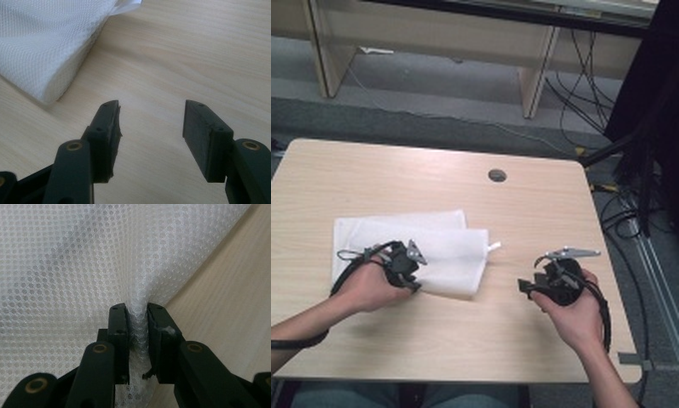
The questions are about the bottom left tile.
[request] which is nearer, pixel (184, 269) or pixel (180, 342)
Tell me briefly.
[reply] Measured from the camera, the closer of pixel (184, 269) and pixel (180, 342) is pixel (180, 342).
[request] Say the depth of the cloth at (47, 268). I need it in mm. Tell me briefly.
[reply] The cloth at (47, 268) lies at roughly 115 mm from the camera.
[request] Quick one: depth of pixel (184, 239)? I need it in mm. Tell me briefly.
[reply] The estimated depth of pixel (184, 239) from the camera is 96 mm.
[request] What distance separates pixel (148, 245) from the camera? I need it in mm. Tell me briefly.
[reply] Pixel (148, 245) lies at roughly 94 mm from the camera.
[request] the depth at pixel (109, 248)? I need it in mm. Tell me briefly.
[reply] From the lens, pixel (109, 248) is about 123 mm away.
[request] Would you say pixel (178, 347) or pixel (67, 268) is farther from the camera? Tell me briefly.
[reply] Comparing how far pixel (178, 347) and pixel (67, 268) are from the camera, the farther is pixel (67, 268).
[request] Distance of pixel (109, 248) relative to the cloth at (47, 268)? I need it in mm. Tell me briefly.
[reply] The distance separating the cloth at (47, 268) and pixel (109, 248) is roughly 43 mm.
